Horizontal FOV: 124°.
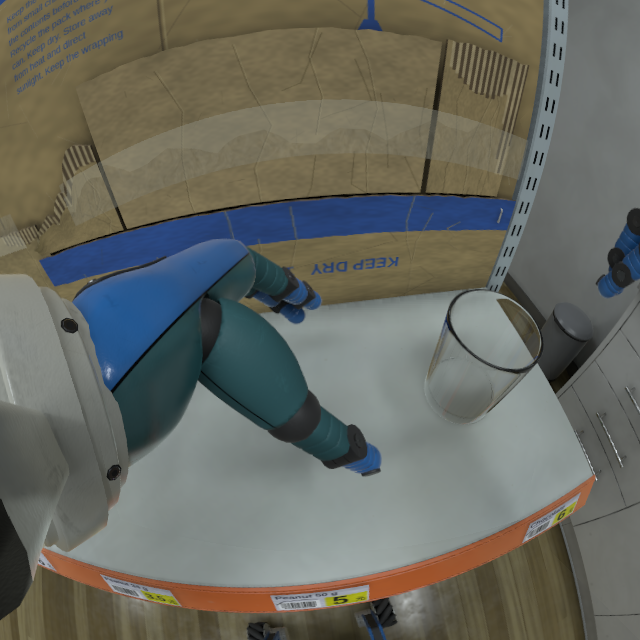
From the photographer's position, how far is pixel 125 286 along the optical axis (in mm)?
61

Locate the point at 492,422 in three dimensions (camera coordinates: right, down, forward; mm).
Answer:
(157, 93, 226)

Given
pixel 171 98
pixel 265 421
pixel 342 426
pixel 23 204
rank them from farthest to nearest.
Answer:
pixel 23 204 > pixel 171 98 > pixel 342 426 > pixel 265 421

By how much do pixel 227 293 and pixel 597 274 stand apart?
1.68 meters

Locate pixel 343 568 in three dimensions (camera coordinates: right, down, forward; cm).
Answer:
(1.6, 17.4, 15.5)

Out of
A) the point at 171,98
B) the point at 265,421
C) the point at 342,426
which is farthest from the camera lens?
the point at 171,98

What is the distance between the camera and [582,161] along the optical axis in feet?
2.97

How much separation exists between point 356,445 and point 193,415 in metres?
0.18

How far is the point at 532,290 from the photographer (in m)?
1.52

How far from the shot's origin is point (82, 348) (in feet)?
0.14

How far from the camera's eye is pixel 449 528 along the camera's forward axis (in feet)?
0.55

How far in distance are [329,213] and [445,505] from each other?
0.26 meters

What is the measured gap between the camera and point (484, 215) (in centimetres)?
27.1

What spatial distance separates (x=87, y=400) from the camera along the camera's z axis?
4.0 cm

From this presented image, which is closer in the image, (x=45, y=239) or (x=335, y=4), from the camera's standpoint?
(x=335, y=4)

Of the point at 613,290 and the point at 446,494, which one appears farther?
the point at 446,494

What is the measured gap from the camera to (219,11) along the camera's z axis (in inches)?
4.69

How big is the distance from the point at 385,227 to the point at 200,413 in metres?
0.25

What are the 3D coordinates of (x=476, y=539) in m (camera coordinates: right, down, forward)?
(0.119, 0.166, 0.158)

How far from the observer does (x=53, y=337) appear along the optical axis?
0.117ft

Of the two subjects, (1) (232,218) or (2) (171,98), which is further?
(1) (232,218)

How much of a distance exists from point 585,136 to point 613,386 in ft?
3.98

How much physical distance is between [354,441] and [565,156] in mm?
1806
